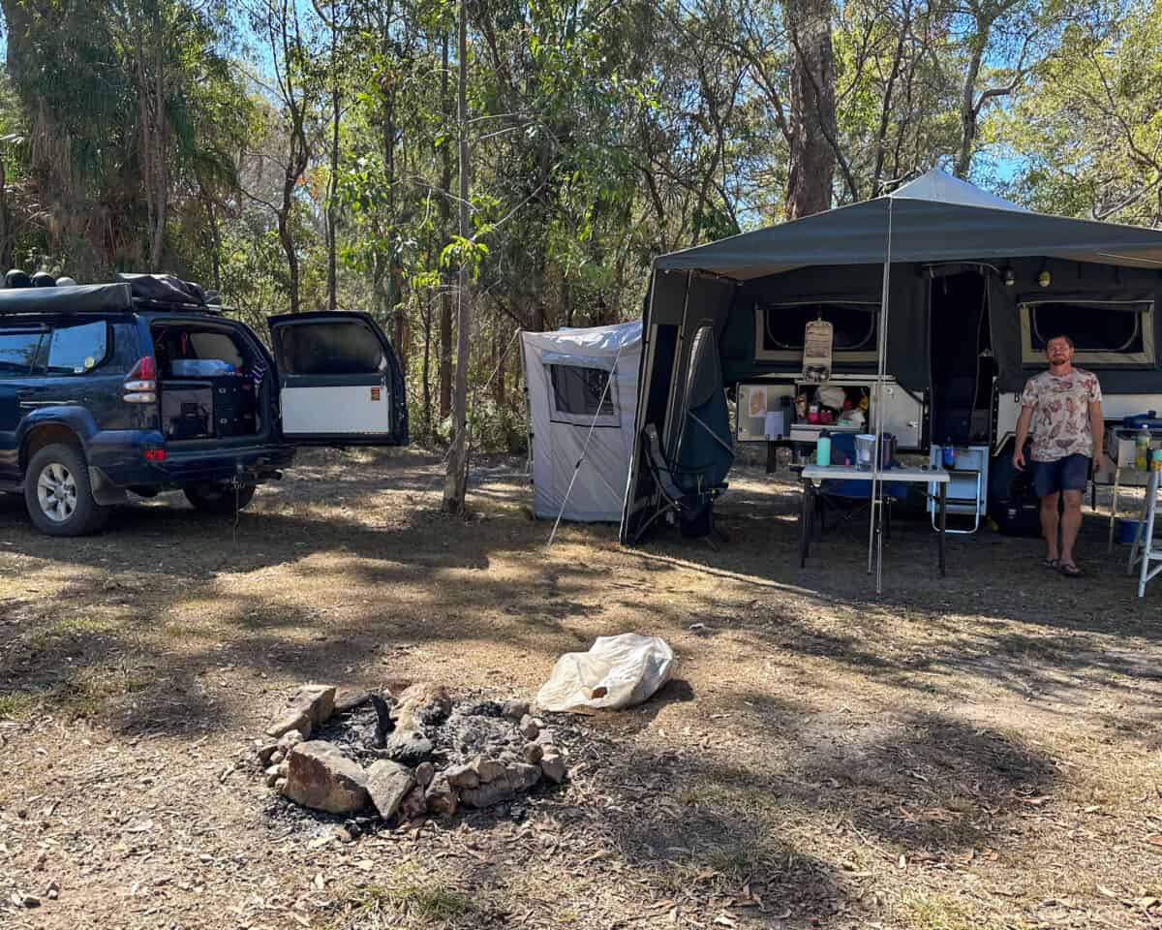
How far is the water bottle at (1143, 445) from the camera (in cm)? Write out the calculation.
Opposite edges: (1144, 426), (1140, 470)
Physical span ≈ 31.7 cm
Span in pixels = sqrt((1144 - 1140)^2 + (470 - 426)^2) = 44 px
Focal length ≈ 1010 px
Depth = focal length * physical span / span in pixels = 1010 * 31.7 / 44 = 727.7 cm
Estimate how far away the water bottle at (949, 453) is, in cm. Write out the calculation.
Opposite edges: (948, 440), (948, 470)
Physical span ≈ 25.3 cm
Span in pixels = 470 - 440 = 30 px
Depth = focal length * physical span / span in pixels = 1010 * 25.3 / 30 = 851.8 cm
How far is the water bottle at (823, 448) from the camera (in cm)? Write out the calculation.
Opposite edges: (823, 430), (823, 466)
Physical span ≈ 27.0 cm
Span in pixels = 466 - 430 = 36 px
Depth = focal length * physical span / span in pixels = 1010 * 27.0 / 36 = 757.5 cm
